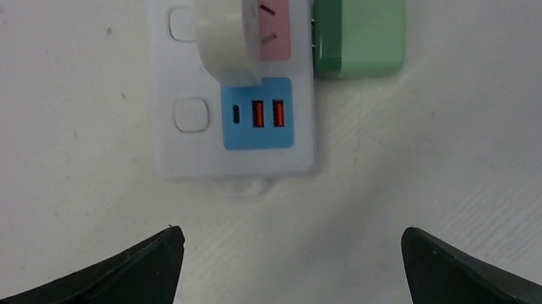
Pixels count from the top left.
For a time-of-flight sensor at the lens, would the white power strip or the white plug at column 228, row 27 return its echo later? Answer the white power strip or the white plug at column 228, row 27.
the white power strip

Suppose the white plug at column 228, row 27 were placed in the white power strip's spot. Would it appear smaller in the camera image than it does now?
yes

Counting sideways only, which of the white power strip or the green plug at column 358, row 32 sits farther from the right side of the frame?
the white power strip

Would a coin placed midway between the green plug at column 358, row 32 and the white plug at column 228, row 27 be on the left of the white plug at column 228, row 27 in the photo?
no

